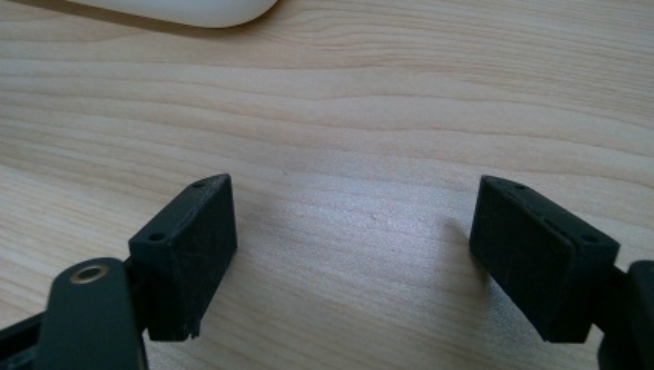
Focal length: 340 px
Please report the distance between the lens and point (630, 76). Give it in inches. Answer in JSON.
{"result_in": 5.4}
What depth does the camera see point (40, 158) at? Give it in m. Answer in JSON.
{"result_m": 0.116}
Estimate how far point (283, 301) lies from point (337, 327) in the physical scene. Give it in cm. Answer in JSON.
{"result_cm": 1.7}
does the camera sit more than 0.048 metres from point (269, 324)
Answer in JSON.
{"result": true}
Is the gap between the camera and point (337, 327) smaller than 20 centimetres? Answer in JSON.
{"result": true}
